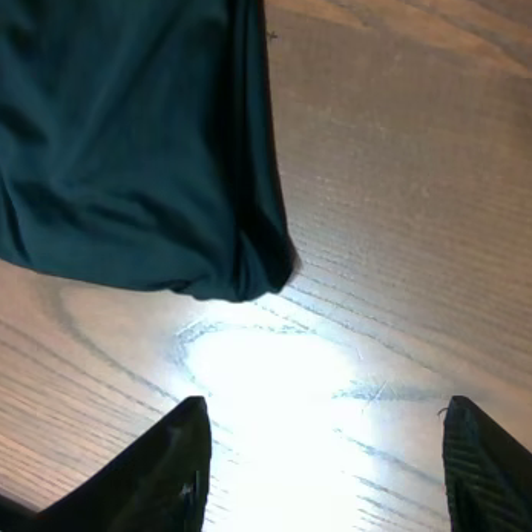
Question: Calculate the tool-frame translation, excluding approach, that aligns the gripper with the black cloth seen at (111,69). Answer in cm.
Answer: The in-plane displacement from the gripper axis to the black cloth seen at (111,69) amounts to 13.7 cm left and 4.7 cm up.

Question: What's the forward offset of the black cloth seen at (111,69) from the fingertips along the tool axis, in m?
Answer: 0.259 m forward.

